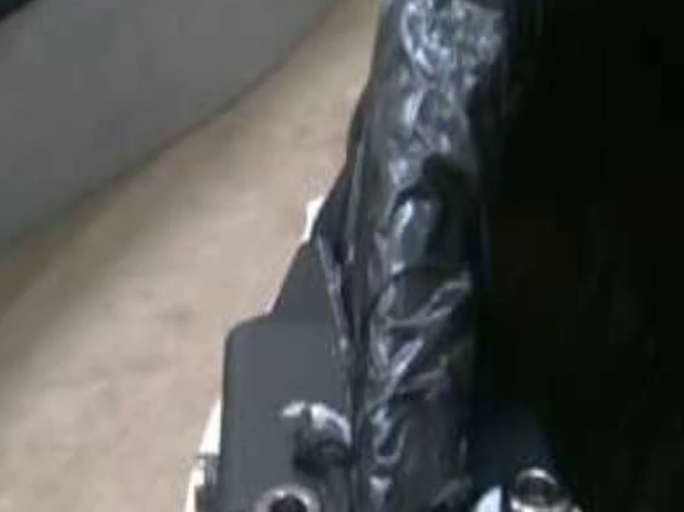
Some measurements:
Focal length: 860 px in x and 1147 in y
Q: If you measured from the camera, how much farther would pixel column 28, row 240 be than pixel column 84, row 500 (millimeters)? Roughly is fine.
A: 196 mm
Q: I'm trying to figure out if pixel column 196, row 296 or pixel column 137, row 477 is closer to the camera. Which?
A: pixel column 137, row 477
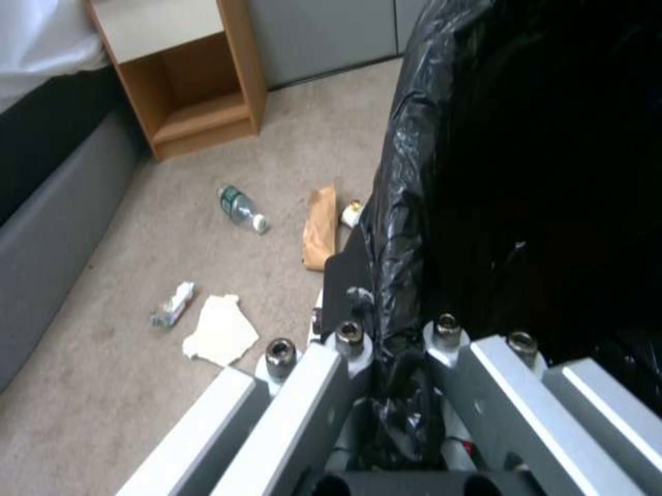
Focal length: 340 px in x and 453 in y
Q: If you measured from the camera, how much farther would pixel column 359, row 131 be than pixel column 25, row 341 (millimeters)? Roughly is fine.
A: 316 mm
Q: I'm trying to figure out if pixel column 166, row 325 or pixel column 254, row 183 is closer to the camera. Which?
A: pixel column 166, row 325
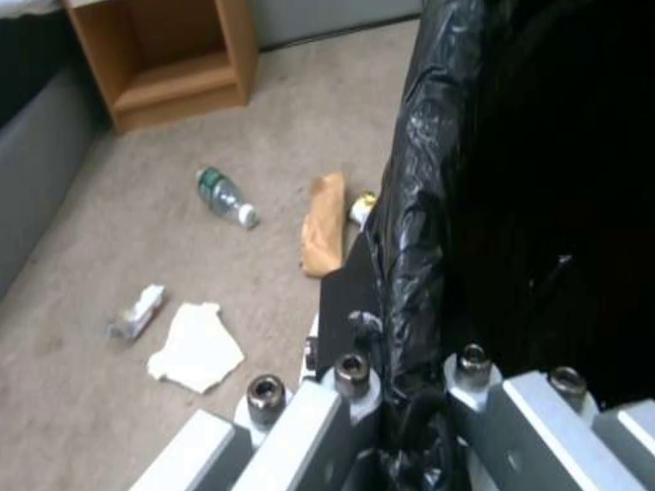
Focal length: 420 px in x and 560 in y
Q: I'm trying to figure out if pixel column 3, row 95 or pixel column 153, row 139 is closer to the camera. Which?
A: pixel column 3, row 95
